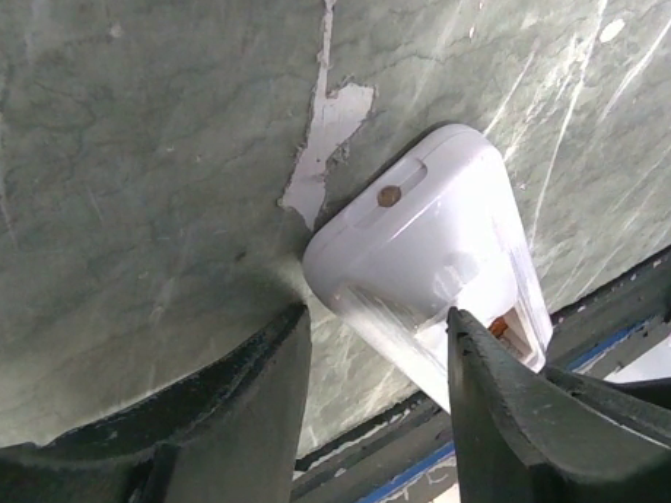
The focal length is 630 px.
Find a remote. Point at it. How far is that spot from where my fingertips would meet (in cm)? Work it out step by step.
Where the fingertips would meet: pixel (375, 320), depth: about 14.9 cm
Remote: pixel (426, 257), depth: about 13.3 cm
Ahead = object depth - fingertip depth = 13.3 - 14.9 = -1.6 cm
Right of the fingertips: about 1.1 cm
Down from the fingertips: about -1.5 cm
Straight-line distance = sqrt(ahead^2 + right^2 + down^2) = sqrt((-1.6)^2 + 1.1^2 + (-1.5)^2) = 2.5 cm
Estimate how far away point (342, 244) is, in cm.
12.8
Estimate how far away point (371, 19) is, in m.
0.11
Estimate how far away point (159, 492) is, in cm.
5.7
